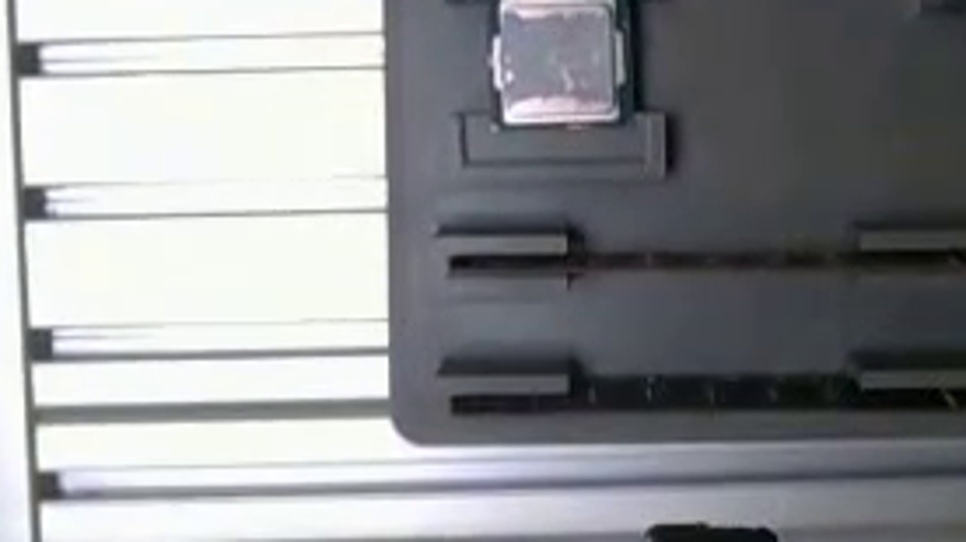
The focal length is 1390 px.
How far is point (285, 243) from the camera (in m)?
0.379
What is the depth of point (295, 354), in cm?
38.1
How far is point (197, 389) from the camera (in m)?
0.381
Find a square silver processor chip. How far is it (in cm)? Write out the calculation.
Position in the image: (561, 40)
Edges: (491, 59), (624, 59)
Apparent size = 624 - 491 = 133 px
Physical size ≈ 3.4 cm
Distance = focal length * physical size / apparent size = 1390 * 3.4 / 133 = 35.5 cm
